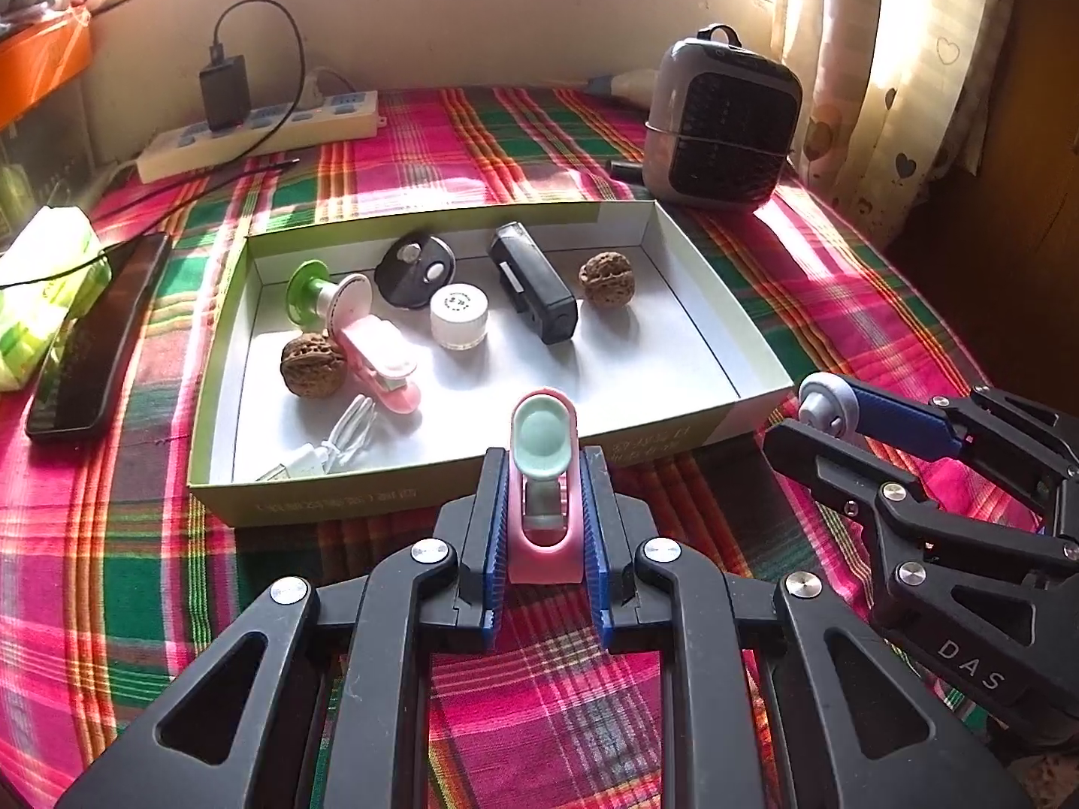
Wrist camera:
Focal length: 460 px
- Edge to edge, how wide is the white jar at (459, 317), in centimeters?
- 2.6 cm.
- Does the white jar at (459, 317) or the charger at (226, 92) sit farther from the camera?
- The charger.
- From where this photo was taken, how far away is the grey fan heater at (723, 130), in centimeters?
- 28.6 cm.
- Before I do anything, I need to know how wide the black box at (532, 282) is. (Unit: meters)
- 0.026 m.
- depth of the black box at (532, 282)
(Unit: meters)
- 0.215 m.
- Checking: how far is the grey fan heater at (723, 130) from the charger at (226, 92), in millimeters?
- 421 mm.
